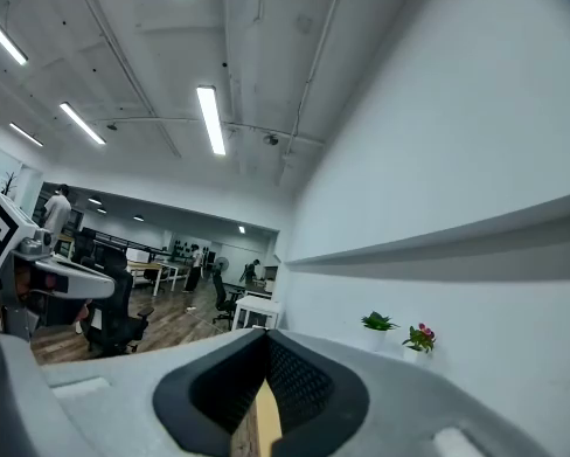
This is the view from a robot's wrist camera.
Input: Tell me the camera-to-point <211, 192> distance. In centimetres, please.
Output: 350.7 centimeters
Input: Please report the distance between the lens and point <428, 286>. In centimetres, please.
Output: 65.3 centimeters
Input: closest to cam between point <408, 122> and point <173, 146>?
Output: Point <408, 122>
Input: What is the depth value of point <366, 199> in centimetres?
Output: 106.6 centimeters
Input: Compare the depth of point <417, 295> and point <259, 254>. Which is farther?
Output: Point <259, 254>
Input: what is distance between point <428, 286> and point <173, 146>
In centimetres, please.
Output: 433.5 centimeters
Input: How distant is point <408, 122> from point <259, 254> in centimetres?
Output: 452.0 centimeters
